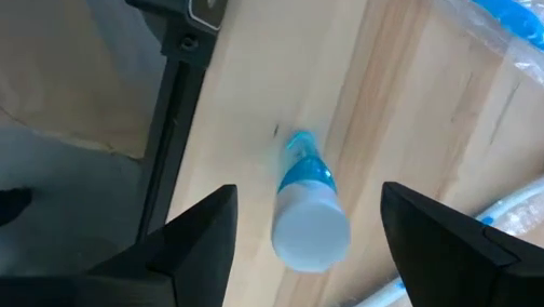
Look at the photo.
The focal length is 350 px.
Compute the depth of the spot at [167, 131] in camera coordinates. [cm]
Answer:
17.9cm.
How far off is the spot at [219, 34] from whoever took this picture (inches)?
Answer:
Somewhere near 6.6in.
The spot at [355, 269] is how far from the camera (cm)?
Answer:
I'd say 19.4cm.
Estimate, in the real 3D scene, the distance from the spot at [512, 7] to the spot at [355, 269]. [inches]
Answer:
Looks like 5.9in.
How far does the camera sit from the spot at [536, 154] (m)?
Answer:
Maybe 0.173m.
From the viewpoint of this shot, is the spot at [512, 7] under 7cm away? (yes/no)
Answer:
no
